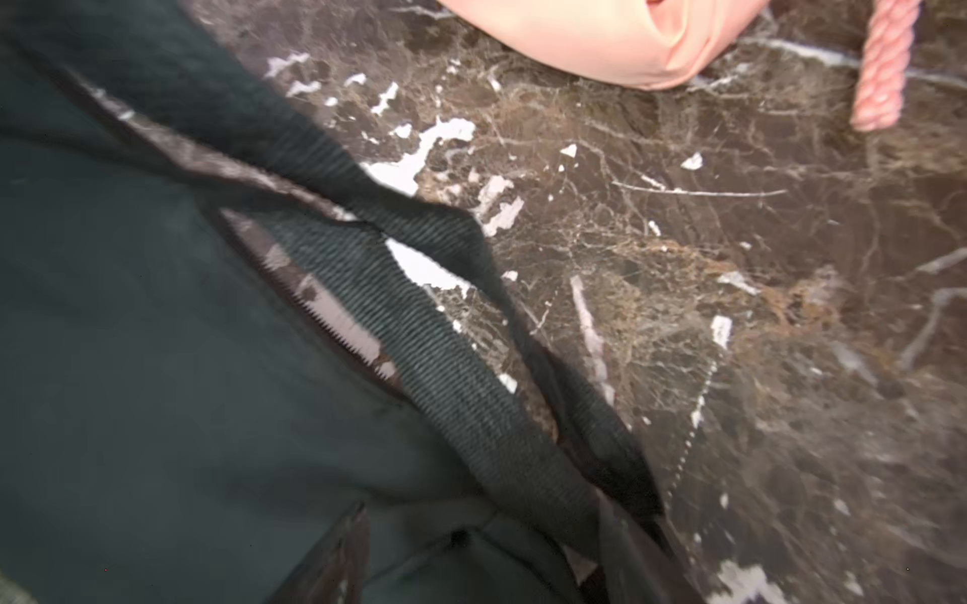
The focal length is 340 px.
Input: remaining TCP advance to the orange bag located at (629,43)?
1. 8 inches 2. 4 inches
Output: 2
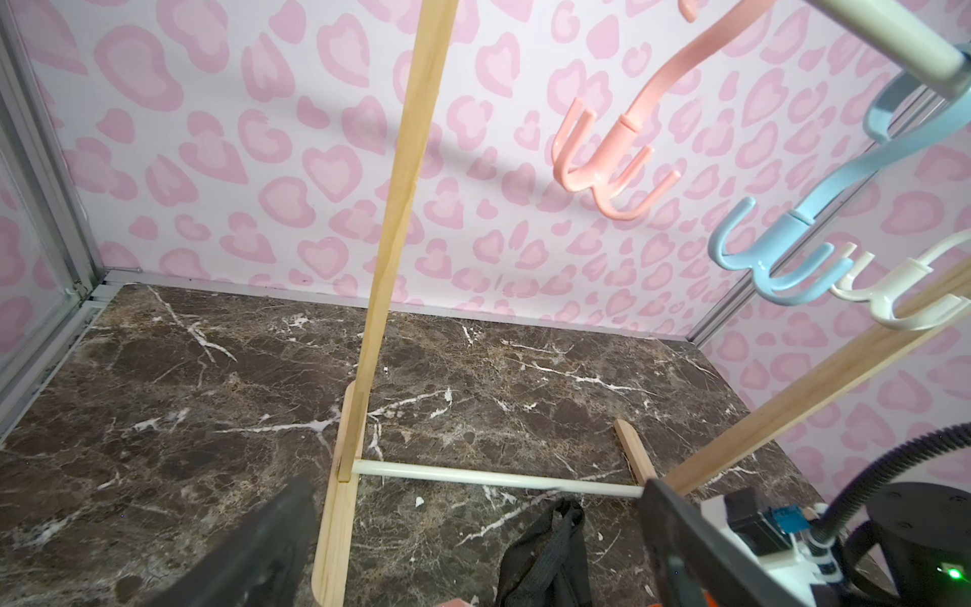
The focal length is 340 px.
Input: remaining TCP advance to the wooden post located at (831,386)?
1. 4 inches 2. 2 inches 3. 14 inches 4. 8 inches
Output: 4
